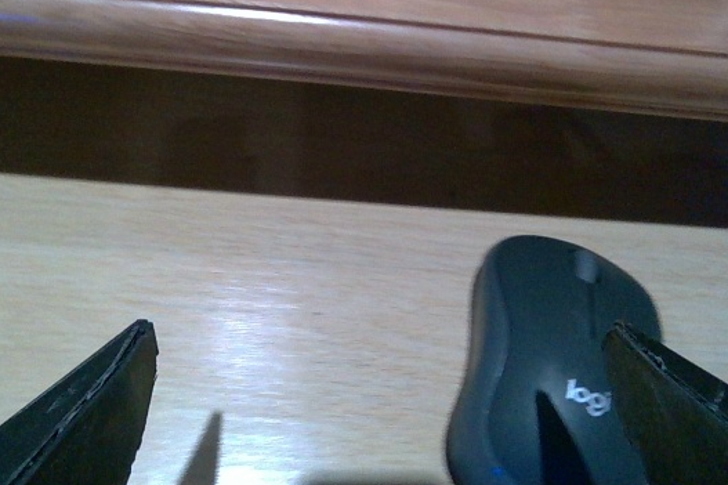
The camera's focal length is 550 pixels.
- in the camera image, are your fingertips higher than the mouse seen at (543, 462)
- Yes.
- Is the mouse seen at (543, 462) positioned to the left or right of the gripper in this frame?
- My answer: right.
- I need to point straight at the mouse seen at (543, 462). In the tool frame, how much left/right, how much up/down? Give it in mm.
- Go 46mm right and 54mm down.
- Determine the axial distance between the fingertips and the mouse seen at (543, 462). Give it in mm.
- Approximately 14mm.
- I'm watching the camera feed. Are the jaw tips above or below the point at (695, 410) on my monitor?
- The jaw tips appear above the point at (695, 410) in the frame.
